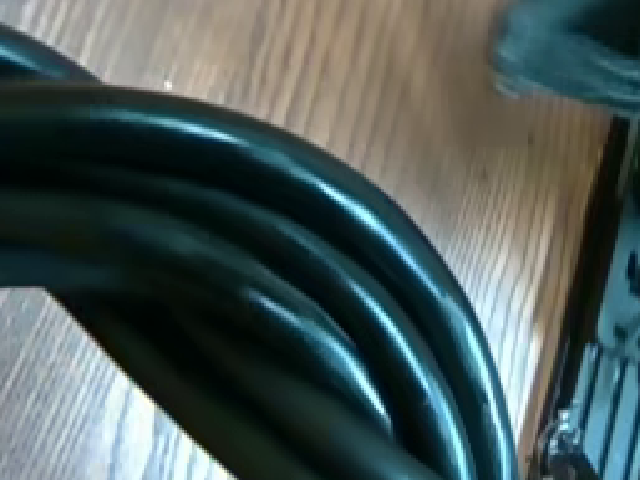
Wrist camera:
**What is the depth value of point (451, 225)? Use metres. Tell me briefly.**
Roughly 0.377m from the viewpoint.

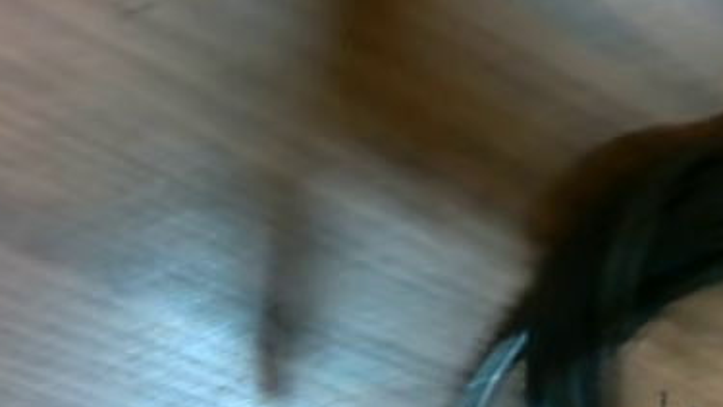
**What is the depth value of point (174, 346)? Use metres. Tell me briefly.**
Roughly 0.107m from the viewpoint.

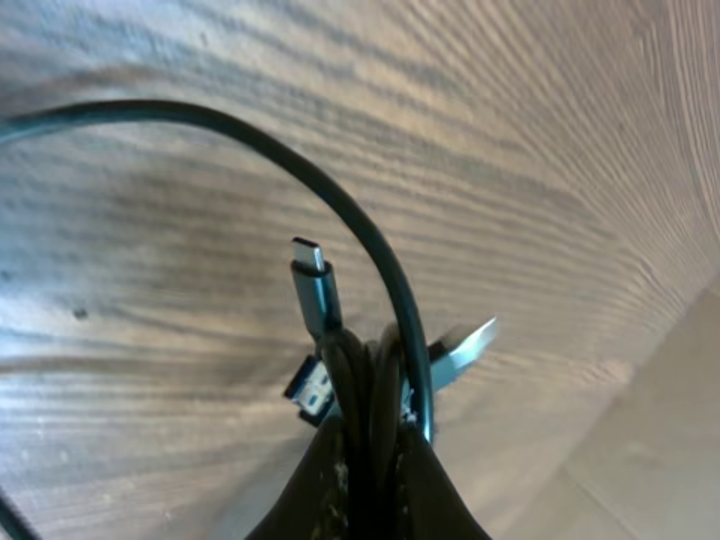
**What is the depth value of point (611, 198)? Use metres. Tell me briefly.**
Roughly 0.340m from the viewpoint.

